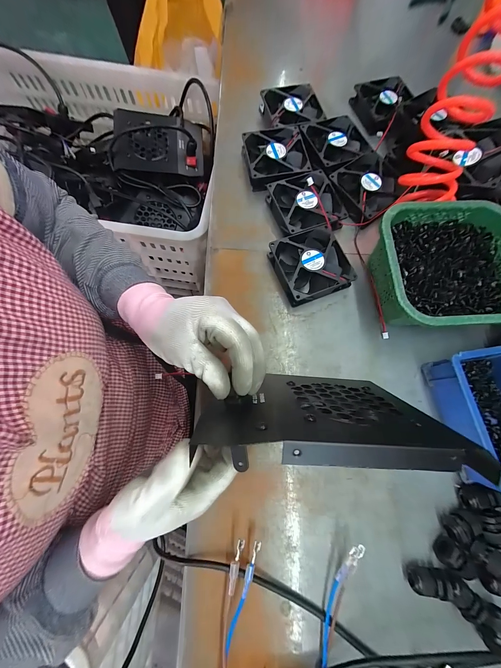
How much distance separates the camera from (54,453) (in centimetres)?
19.1

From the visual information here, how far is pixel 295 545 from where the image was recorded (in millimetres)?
264

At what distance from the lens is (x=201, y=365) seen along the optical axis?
0.21 metres

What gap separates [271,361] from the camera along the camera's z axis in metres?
0.32

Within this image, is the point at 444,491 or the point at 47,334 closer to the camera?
the point at 47,334

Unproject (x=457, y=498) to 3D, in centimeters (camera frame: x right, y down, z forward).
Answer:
(23.7, 18.8, 28.4)

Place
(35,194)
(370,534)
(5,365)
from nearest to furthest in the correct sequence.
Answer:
(5,365), (35,194), (370,534)

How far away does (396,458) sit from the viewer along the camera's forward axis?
158 millimetres

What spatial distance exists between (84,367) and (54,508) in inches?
4.40

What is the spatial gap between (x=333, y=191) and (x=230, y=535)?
0.47 meters

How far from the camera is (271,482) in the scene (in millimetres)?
281

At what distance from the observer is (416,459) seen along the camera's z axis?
0.16 metres

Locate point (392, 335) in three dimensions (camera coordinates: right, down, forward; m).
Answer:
(0.192, 0.002, 0.335)

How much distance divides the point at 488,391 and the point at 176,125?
81.0 centimetres

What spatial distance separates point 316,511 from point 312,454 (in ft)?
0.57

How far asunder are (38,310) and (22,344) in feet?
0.10

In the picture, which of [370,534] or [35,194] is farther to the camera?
[370,534]

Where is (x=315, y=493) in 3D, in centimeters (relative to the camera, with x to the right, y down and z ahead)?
(7.3, 18.0, 28.0)

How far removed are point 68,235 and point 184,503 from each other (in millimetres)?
283

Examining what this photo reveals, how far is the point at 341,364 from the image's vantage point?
12.64 inches

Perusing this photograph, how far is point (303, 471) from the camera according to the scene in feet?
0.93

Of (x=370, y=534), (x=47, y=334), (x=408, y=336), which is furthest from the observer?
(x=408, y=336)
